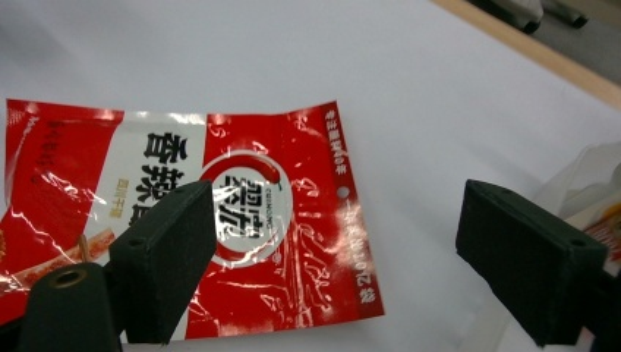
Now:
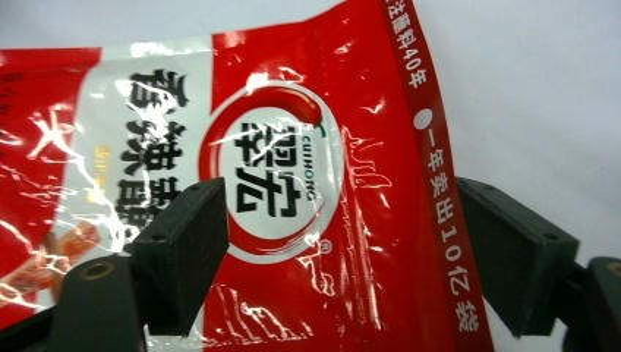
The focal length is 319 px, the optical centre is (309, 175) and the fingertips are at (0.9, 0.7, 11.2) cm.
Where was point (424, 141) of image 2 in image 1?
[343, 205]
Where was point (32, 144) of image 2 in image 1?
[72, 172]
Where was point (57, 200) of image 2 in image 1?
[87, 213]
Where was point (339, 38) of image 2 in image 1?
[294, 131]
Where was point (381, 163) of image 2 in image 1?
[316, 212]
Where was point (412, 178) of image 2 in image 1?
[335, 223]
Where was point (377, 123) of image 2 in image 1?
[314, 187]
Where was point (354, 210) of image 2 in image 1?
[297, 238]
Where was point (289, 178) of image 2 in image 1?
[255, 213]
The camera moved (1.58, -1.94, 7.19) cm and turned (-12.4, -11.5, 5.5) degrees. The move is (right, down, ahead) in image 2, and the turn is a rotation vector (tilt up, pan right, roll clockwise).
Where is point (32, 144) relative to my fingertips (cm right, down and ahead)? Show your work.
In image 1: (72, 172)
Lens distortion: small
With the camera's turn undone = (72, 172) rotated by (12.4, 11.5, -5.5) degrees = (154, 124)
Disparity in x = 154 - 32 = 122 px
Pixels from centre = 154 - 309 = -155 px
Depth = (focal length * move right - pixels from centre * move ahead) / disparity = (319 * 1.58 - (-155) * 7.19) / 122 = (504.02 - (-1114.45)) / 122 = 1618.47 / 122 = 13.3 cm
Right of the camera = (x - centre x) * depth / focal length = (32 - 309) * 13.3 / 319 = -11.5 cm
Down from the camera = (y - centre y) * depth / focal length = (144 - 175) * 13.3 / 319 = -1.3 cm
From the fingertips = (right, down, depth) - fingertips = (-11.5, -1.3, 13.3) - (0.9, 0.7, 11.2) = (-12.4, -2.0, 2.1) cm
Would the fingertips close on that exact spot? no
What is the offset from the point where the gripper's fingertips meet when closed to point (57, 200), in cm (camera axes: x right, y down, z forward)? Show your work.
In image 1: (87, 213)
Lens distortion: small
With the camera's turn undone = (87, 213) rotated by (12.4, 11.5, -5.5) degrees = (174, 159)
Disparity in x = 174 - 57 = 117 px
Pixels from centre = 174 - 309 = -135 px
Depth = (focal length * move right - pixels from centre * move ahead) / disparity = (319 * 1.58 - (-135) * 7.19) / 117 = (504.02 - (-970.65)) / 117 = 1474.67 / 117 = 12.6 cm
Right of the camera = (x - centre x) * depth / focal length = (57 - 309) * 12.6 / 319 = -10.0 cm
Down from the camera = (y - centre y) * depth / focal length = (200 - 175) * 12.6 / 319 = 1.0 cm
From the fingertips = (right, down, depth) - fingertips = (-10.0, 1.0, 12.6) - (0.9, 0.7, 11.2) = (-10.9, 0.3, 1.4) cm
Would the fingertips close on that exact spot? no
